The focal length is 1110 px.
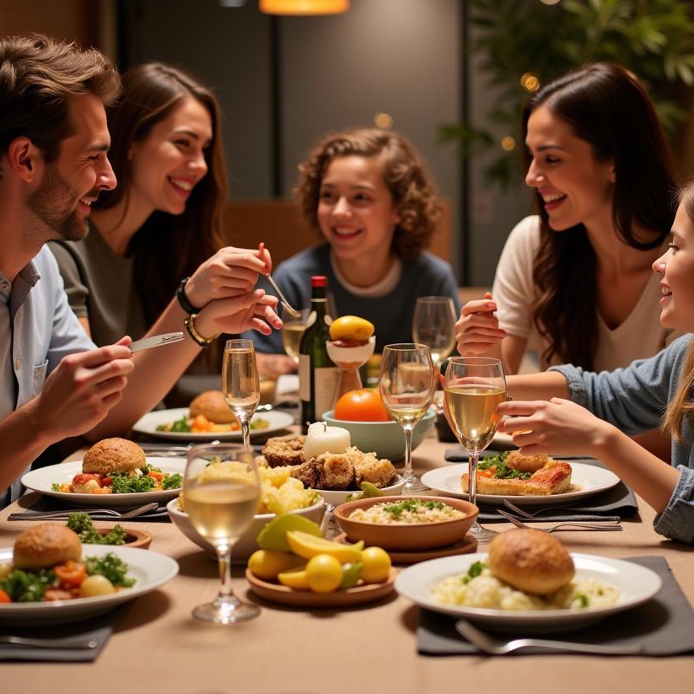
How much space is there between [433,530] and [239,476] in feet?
1.01

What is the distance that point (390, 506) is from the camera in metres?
1.45

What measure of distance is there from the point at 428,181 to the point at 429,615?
2529 millimetres

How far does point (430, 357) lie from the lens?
1.69 m

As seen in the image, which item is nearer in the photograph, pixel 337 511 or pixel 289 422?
pixel 337 511

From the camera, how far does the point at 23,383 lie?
213cm

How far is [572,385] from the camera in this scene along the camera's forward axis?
6.96 ft

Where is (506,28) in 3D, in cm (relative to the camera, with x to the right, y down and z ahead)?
(88, -177, 609)

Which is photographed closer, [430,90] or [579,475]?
[579,475]

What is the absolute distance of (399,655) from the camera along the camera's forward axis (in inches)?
44.5

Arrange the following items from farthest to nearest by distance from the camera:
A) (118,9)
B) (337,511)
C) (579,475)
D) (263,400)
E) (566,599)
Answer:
1. (118,9)
2. (263,400)
3. (579,475)
4. (337,511)
5. (566,599)

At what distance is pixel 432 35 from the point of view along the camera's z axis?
7034 millimetres

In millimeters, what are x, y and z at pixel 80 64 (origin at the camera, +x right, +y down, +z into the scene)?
(-496, -526, 2053)

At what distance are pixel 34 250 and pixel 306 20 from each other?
539cm

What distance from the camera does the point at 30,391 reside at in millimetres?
2170

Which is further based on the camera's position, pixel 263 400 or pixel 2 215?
pixel 263 400

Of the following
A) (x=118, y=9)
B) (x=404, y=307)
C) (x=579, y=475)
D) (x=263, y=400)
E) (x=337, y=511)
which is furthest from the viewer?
(x=118, y=9)

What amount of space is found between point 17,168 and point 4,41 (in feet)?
0.77

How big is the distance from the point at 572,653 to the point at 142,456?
941 mm

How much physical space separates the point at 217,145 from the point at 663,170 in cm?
127

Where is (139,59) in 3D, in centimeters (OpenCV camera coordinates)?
(-134, -186, 713)

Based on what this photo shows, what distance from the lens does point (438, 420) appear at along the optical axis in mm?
2272

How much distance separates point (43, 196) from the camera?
80.0 inches
